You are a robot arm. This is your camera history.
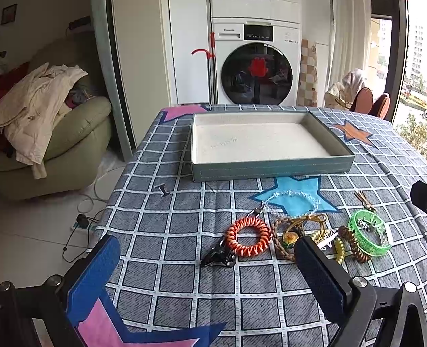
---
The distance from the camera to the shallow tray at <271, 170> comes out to 12.5 in.
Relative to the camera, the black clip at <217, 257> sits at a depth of 8.2 in.
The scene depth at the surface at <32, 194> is 34.5 in.
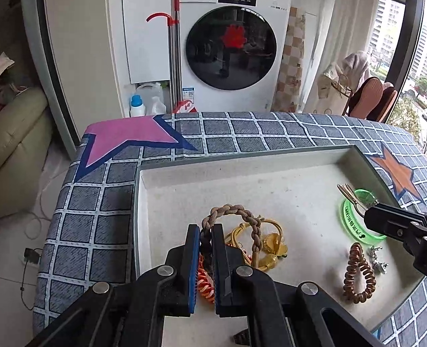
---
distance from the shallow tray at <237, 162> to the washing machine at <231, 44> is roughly 38.2 in
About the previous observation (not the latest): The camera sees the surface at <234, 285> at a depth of 7.4 in.
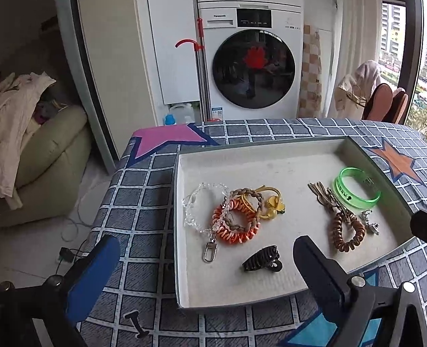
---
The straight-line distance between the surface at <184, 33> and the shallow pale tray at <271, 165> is 40.0 in.
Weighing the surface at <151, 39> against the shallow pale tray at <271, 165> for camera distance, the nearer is the shallow pale tray at <271, 165>.
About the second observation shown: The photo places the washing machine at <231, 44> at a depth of 36.6 in.
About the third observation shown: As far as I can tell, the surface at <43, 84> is 26.5 in from the camera.
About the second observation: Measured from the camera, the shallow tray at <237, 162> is 8.7 in away.
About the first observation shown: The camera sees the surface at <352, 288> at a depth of 2.3 in.
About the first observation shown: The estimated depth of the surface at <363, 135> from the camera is 18.0 in.
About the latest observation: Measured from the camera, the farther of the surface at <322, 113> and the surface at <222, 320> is the surface at <322, 113>.
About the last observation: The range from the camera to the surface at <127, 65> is 29.8 in.
